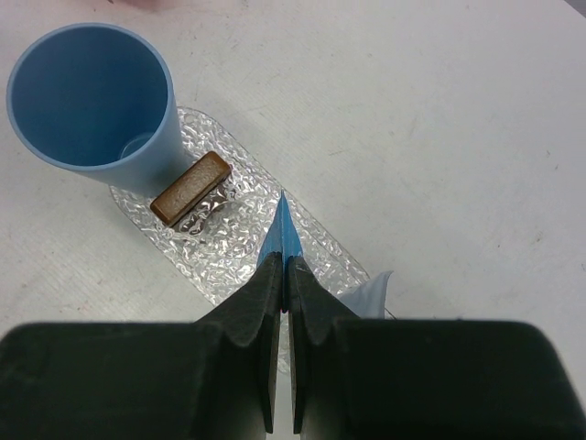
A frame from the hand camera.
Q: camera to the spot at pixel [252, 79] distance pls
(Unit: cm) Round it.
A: 35
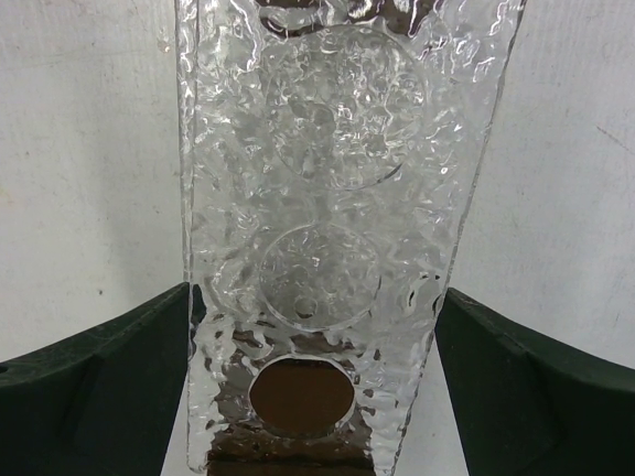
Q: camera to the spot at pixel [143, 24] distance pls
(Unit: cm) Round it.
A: 16
